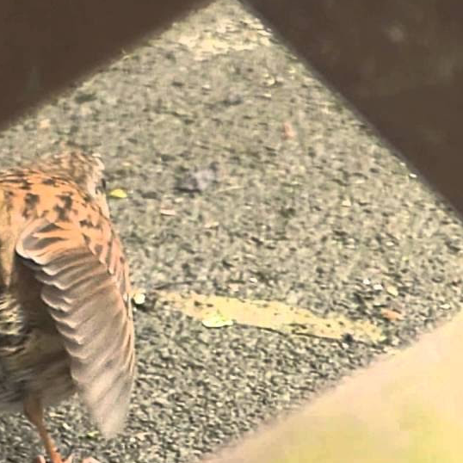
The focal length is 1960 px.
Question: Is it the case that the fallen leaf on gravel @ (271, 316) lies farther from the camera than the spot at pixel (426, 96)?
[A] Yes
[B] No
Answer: [A] Yes

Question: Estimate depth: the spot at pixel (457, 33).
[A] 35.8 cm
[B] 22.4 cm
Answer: [A] 35.8 cm

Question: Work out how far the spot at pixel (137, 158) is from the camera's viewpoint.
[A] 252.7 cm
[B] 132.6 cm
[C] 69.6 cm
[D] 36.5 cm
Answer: [C] 69.6 cm

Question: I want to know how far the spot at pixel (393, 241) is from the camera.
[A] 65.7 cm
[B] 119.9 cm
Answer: [A] 65.7 cm

